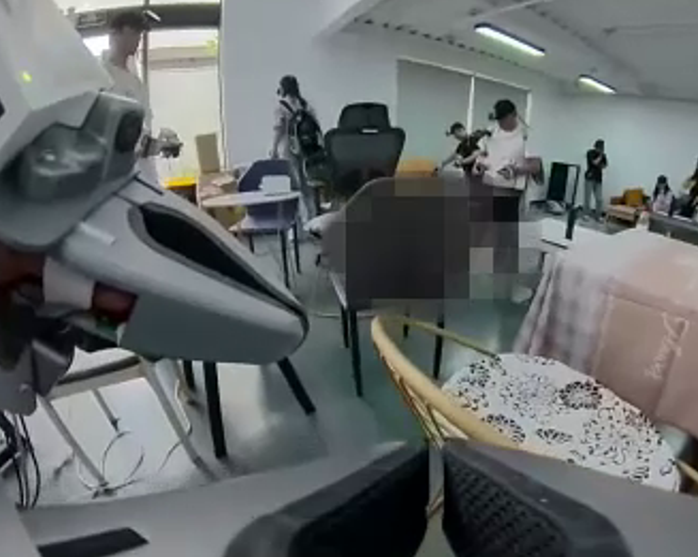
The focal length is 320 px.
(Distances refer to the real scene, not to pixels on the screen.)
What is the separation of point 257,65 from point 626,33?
437.4cm

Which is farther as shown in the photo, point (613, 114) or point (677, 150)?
point (613, 114)

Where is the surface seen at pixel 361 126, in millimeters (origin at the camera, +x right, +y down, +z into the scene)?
(50, -899, 1829)

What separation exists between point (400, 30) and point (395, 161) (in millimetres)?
3233

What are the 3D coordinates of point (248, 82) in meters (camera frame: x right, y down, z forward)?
(-1.289, -2.320, 3.595)

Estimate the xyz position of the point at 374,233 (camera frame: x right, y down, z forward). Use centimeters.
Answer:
(6.5, -11.8, 84.1)

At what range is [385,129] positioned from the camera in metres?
1.857

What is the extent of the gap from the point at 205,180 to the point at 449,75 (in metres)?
3.712

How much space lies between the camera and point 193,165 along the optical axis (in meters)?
4.064

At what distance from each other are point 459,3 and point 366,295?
3.676m

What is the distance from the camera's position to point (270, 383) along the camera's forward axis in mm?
1298

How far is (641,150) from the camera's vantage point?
12.469 ft

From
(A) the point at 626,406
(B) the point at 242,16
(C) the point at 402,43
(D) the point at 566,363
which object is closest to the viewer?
(A) the point at 626,406

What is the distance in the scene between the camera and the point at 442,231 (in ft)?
2.943

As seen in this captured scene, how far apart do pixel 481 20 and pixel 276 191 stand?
10.925 feet

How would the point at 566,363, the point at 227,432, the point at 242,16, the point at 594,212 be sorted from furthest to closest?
the point at 594,212 → the point at 242,16 → the point at 227,432 → the point at 566,363

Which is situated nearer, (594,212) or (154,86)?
(154,86)

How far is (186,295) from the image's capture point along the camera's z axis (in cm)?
10.7

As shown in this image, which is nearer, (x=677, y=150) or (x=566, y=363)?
(x=566, y=363)

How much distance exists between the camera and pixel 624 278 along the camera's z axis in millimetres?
539

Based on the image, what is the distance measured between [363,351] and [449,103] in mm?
4471

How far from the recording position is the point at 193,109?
12.716 ft

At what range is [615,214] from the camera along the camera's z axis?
397.9 cm
